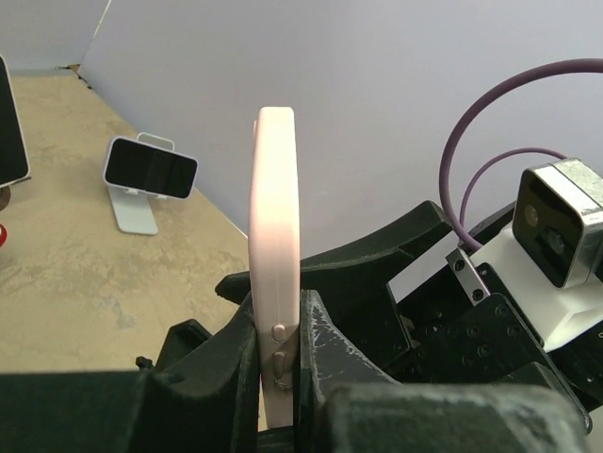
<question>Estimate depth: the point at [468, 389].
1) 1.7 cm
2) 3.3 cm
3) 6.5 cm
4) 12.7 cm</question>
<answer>2)</answer>
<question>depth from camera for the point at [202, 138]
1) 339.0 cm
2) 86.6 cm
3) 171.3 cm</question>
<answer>2)</answer>
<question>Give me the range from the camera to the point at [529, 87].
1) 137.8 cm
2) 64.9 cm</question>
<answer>2)</answer>
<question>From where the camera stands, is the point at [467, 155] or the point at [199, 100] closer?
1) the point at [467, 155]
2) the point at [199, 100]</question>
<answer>1)</answer>
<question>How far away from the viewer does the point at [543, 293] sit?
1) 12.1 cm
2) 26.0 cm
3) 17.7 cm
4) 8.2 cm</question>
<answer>3)</answer>
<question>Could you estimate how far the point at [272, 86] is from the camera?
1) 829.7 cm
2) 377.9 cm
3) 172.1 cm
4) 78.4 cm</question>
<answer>4)</answer>
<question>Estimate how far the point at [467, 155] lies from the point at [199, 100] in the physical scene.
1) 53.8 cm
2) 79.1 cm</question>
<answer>1)</answer>
